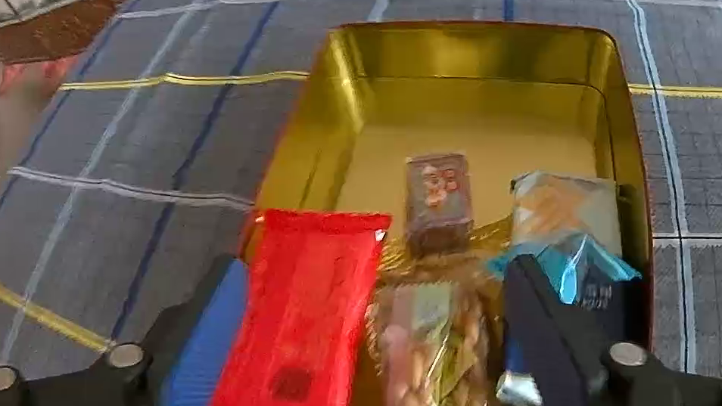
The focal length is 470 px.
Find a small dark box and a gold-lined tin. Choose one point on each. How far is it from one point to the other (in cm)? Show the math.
Small dark box: at (437, 193), depth ≈ 22.5 cm
Gold-lined tin: at (475, 74), depth ≈ 29.4 cm
Offset across the image ≈ 7.7 cm
Depth offset = 29.4 - 22.5 = 6.9 cm
Straight-line distance = √(offset across the image² + depth offset²) = √(7.7² + 6.9²) = 10.3 cm
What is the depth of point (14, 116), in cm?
158.8
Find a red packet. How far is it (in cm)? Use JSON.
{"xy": [300, 330], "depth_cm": 16.6}
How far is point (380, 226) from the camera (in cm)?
20.0
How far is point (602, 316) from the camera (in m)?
0.163
